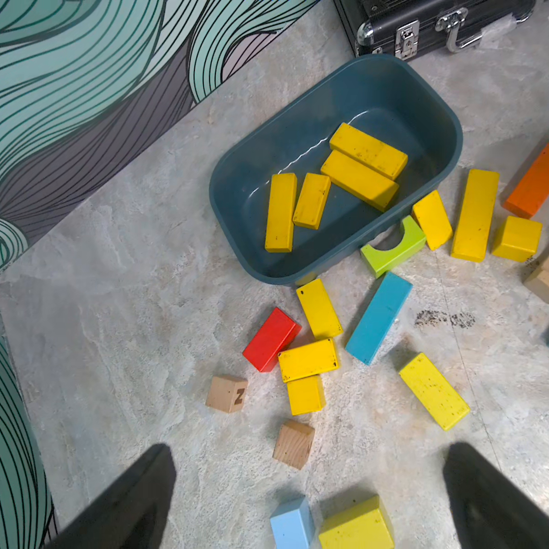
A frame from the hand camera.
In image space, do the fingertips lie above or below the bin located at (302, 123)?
The fingertips appear below the bin located at (302, 123) in the image.
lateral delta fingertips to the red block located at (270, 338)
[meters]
Probably 0.040 m left.
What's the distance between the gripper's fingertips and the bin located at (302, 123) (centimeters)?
It measures 33.8 cm.
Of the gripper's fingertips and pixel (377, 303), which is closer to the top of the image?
Pixel (377, 303) is nearer the top of the image than the gripper's fingertips.
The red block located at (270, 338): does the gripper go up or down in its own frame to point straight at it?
It's down.
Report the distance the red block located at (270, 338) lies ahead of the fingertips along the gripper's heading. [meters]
Still 0.193 m.
